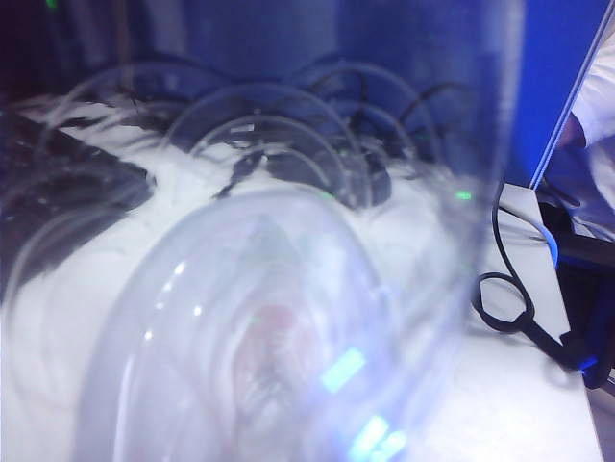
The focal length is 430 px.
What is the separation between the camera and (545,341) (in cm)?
25.1

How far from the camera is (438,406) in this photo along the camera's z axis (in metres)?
0.214

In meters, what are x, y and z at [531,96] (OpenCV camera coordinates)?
(0.182, -0.114, 0.369)

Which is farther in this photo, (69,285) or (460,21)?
(460,21)

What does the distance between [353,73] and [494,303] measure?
224mm

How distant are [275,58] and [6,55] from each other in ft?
0.953

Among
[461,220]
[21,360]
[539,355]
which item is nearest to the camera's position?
[21,360]

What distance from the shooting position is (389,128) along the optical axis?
0.395 m

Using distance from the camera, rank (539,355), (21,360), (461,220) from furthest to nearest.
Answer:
1. (461,220)
2. (539,355)
3. (21,360)

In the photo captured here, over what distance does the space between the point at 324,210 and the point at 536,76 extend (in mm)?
214

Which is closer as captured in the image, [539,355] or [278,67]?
[539,355]

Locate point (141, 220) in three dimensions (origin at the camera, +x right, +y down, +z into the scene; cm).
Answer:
(-10.8, -0.7, 27.2)

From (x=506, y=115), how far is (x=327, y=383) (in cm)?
30.1

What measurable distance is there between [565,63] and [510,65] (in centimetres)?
4.0

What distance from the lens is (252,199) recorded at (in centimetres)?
30.5

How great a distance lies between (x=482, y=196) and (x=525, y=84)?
98 mm

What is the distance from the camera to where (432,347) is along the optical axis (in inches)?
9.41

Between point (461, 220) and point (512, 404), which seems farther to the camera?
point (461, 220)

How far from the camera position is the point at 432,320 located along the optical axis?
0.251 metres

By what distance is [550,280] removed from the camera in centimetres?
30.4

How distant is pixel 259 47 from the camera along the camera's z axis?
377 millimetres

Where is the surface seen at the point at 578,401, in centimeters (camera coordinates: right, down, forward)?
(13.6, 8.8, 22.7)

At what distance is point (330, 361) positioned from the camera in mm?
203
